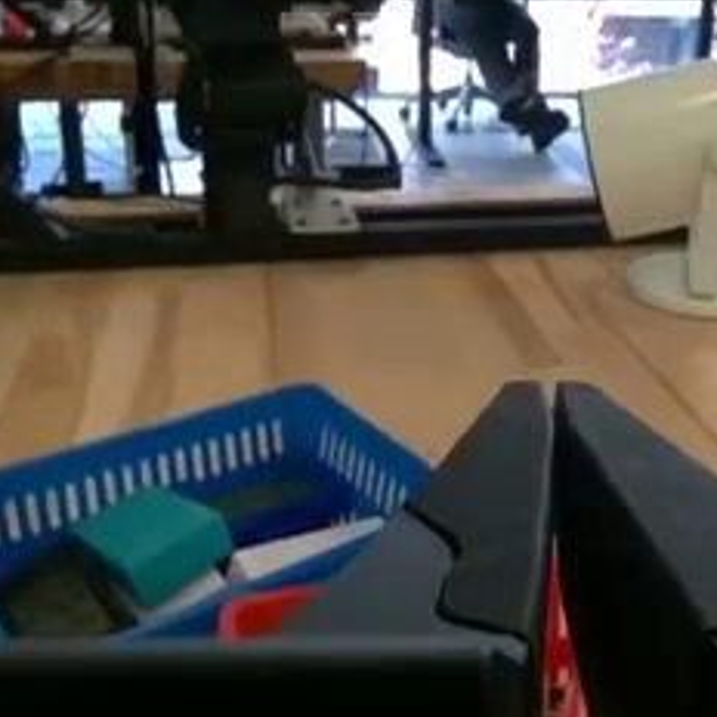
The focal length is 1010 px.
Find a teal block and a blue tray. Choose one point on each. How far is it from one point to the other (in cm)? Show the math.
Teal block: pixel (159, 539), depth ≈ 33.6 cm
Blue tray: pixel (288, 431), depth ≈ 41.9 cm
Offset across the image ≈ 3.6 cm
Depth offset = 41.9 - 33.6 = 8.3 cm
Distance = sqrt(offset across the image^2 + depth offset^2) = sqrt(3.6^2 + 8.3^2) = 9.0 cm
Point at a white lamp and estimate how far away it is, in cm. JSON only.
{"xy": [709, 131], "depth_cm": 62.8}
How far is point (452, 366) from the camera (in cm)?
58.3
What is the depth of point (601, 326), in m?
0.645
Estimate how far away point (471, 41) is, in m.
3.661
